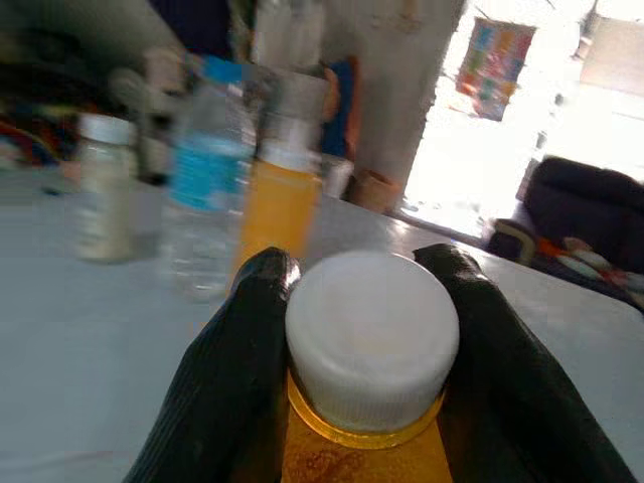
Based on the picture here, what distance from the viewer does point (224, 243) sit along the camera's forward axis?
0.34 metres

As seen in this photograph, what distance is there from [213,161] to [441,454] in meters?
0.28

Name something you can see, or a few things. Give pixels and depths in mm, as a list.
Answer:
- white cap [369,337]: 62 mm

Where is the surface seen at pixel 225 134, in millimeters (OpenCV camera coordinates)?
(-72, -77, 306)

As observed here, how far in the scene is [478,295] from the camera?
0.07 metres

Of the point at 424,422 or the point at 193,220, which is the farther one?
the point at 193,220

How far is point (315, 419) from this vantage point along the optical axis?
0.07 m

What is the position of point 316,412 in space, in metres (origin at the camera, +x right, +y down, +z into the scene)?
(-0.001, 0.029, 0.066)

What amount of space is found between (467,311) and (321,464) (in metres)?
0.04

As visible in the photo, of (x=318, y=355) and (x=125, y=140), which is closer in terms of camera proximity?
(x=318, y=355)

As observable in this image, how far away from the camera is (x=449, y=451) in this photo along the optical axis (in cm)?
6.6

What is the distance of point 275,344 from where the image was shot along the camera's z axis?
61mm

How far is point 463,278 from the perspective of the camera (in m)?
0.07

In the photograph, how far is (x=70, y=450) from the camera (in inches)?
8.17

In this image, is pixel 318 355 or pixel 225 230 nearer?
pixel 318 355

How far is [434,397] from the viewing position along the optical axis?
0.209 feet

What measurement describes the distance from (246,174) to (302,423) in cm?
30.1

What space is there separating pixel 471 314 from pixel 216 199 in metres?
0.28
